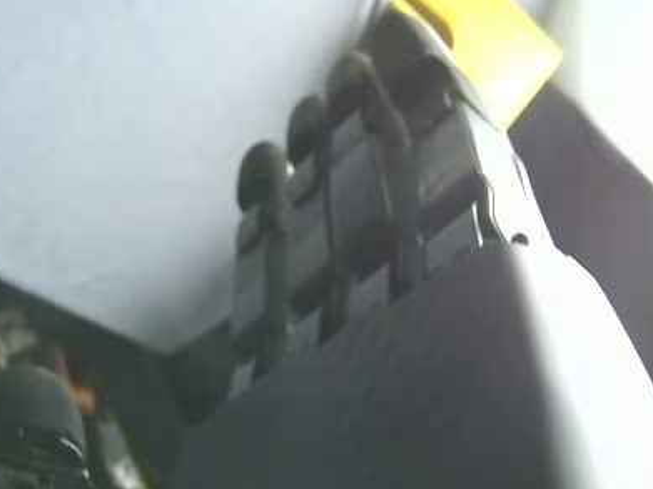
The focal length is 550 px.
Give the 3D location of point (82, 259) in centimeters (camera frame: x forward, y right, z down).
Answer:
(45.1, -20.3, 1.3)

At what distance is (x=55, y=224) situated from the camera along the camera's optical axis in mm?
392

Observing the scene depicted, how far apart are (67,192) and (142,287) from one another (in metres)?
0.199

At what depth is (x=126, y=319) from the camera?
595 mm

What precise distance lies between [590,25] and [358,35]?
0.942 feet

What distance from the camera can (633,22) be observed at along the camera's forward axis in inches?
20.68

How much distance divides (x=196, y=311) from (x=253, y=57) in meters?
0.407

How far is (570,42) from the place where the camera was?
1.957 feet

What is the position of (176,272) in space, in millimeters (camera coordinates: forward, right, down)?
(572, -158, 30)

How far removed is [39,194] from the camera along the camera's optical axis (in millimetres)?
357

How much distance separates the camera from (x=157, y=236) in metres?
0.490

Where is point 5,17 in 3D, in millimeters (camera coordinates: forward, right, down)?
(247, -147, -104)

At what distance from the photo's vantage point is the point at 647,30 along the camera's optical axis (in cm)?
51.7

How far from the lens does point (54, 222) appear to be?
38.9cm

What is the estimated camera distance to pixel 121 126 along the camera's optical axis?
13.78 inches

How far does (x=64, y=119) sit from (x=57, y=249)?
0.455ft

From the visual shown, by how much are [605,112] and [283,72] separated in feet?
1.249
